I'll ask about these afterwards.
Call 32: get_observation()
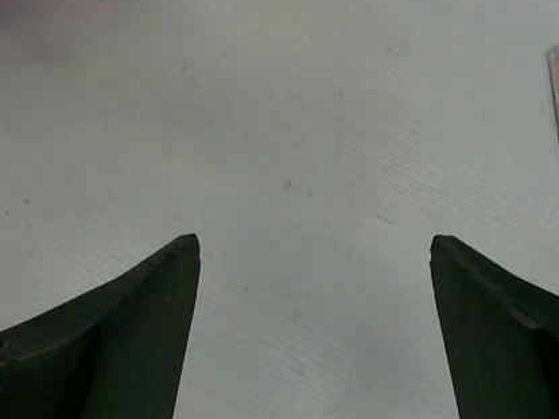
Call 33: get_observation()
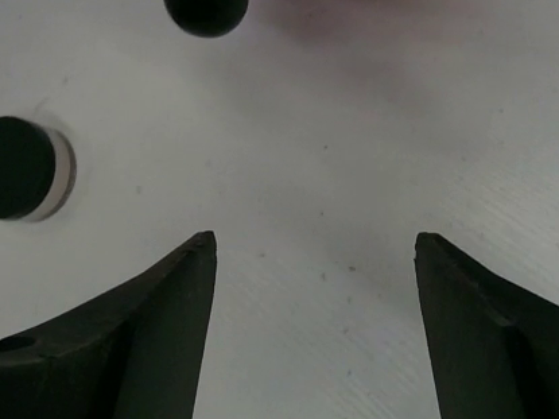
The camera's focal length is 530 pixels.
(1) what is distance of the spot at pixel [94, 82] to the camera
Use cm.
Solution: 33.6 centimetres
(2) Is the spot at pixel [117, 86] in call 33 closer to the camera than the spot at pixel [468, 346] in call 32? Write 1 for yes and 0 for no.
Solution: 0
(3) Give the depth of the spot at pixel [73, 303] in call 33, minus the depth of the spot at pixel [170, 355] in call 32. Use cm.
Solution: 19.8 centimetres
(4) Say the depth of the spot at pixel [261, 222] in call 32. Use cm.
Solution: 32.7 centimetres
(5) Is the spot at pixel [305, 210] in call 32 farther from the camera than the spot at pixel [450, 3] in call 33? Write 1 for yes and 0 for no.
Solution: 1
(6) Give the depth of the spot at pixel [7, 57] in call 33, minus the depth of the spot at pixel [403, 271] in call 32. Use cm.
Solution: 4.7 centimetres
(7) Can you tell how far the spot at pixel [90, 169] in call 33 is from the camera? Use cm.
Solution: 33.1 centimetres
